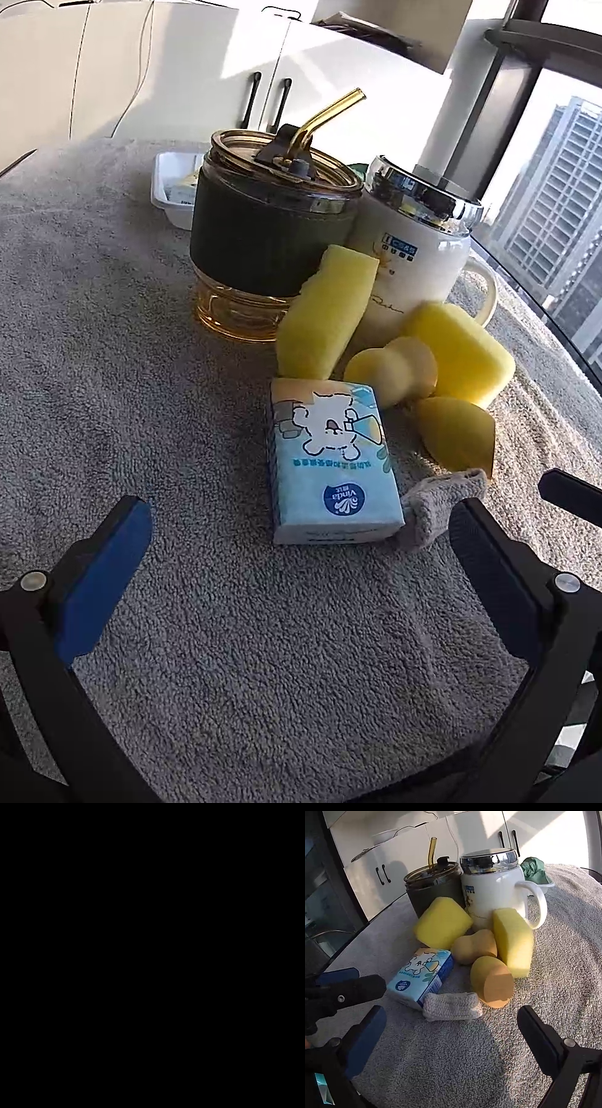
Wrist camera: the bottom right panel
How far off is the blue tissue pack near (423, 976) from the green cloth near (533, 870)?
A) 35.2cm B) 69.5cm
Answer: A
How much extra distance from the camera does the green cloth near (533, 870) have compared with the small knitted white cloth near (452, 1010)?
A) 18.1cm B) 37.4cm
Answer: A
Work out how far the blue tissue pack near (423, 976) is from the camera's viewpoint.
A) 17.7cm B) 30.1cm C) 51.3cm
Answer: A
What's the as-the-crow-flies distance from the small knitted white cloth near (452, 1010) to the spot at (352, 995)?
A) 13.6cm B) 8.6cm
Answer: B
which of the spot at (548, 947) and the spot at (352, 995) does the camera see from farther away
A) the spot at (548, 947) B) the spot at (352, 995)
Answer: A
